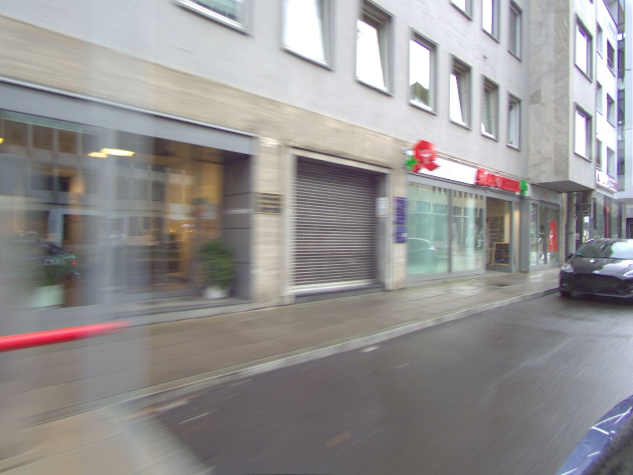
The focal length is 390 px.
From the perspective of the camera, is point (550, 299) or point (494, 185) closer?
point (550, 299)

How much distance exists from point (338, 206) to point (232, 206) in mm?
2501

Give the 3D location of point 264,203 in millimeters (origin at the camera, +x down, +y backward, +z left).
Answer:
(-577, -6810, 918)

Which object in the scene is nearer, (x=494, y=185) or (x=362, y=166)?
(x=362, y=166)

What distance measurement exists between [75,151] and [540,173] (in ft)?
52.4

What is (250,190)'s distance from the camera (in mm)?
6838

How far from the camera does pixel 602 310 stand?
30.7ft

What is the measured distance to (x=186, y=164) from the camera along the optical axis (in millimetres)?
9595

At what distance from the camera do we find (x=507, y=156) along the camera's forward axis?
14447mm

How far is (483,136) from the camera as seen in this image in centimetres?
1307

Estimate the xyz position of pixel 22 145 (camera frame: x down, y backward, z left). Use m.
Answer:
(-1.92, -8.09, 6.40)

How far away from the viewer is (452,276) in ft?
38.2

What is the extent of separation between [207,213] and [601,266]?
8.85 meters

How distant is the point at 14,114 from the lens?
433cm

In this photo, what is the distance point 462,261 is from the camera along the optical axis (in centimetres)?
1231

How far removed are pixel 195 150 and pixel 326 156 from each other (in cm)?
257

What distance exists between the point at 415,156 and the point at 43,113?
25.2 feet

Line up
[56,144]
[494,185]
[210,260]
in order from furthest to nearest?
[494,185] → [56,144] → [210,260]

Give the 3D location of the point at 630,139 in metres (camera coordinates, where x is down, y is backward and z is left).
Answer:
(-6.26, -27.39, -20.64)

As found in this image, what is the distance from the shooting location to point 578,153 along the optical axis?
1589cm

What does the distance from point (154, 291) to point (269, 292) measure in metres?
2.14

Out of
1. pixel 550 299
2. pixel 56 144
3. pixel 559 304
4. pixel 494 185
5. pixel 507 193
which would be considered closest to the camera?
pixel 56 144

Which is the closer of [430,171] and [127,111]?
[127,111]
